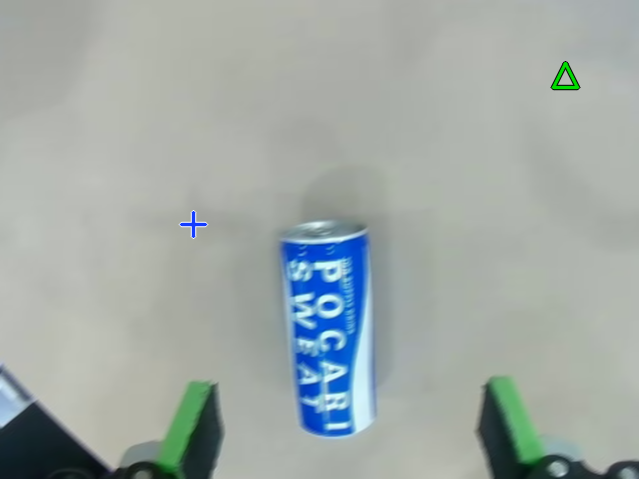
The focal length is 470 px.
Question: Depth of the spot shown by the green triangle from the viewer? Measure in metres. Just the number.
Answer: 0.257

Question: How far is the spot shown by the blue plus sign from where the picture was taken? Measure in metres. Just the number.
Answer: 0.320

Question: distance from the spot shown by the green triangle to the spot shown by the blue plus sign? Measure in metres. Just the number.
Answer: 0.264

